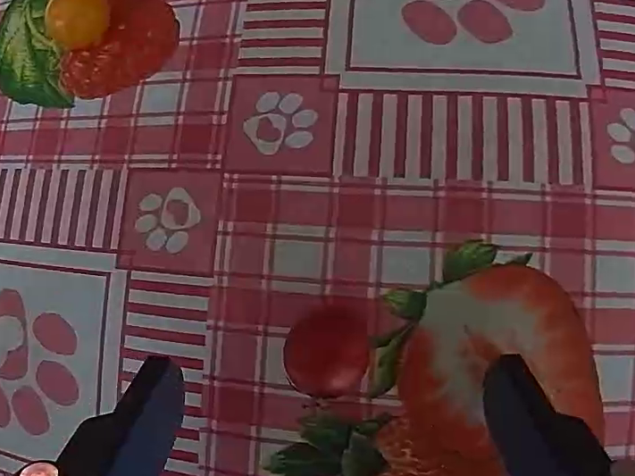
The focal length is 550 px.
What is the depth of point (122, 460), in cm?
7.8
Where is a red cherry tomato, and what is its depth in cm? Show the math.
Position in the image: (327, 351)
Opposite edges: (323, 302), (331, 397)
Span in pixels = √((331 - 323)² + (397 - 302)²) = 95 px
Physical span ≈ 2.2 cm
Distance from the camera = focal length · physical span / span in pixels = 550 · 2.2 / 95 = 12.7 cm
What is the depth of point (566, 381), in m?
0.121
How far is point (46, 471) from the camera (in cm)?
7.0
